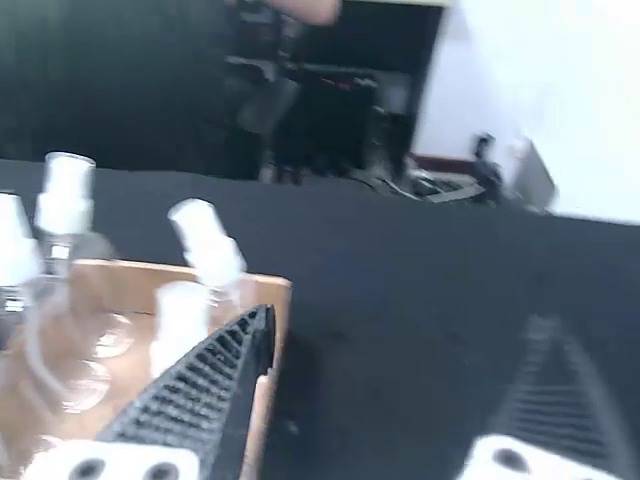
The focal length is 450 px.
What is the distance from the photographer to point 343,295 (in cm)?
35.6

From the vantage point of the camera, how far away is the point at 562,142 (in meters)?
1.121

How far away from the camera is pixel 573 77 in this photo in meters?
1.093

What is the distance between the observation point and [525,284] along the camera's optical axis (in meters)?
0.367

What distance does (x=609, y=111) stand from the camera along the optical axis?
0.936 meters

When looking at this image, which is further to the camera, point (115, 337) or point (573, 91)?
point (573, 91)

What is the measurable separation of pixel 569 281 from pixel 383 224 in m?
0.159

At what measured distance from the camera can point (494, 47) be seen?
149.3 centimetres

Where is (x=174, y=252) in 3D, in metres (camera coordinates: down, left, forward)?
(0.014, 0.120, 0.391)

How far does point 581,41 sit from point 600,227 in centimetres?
86.8

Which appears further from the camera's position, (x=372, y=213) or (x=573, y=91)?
(x=573, y=91)

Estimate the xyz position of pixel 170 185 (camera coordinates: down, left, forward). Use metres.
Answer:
(-0.052, 0.145, 0.462)

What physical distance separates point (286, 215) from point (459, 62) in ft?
4.538

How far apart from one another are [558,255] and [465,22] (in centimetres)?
134.2

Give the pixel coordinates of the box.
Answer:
[271, 300]

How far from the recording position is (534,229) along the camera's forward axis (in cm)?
41.5

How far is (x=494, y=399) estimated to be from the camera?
0.967 ft

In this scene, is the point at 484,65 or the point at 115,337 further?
the point at 484,65

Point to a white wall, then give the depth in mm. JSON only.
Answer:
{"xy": [560, 90], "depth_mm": 1159}
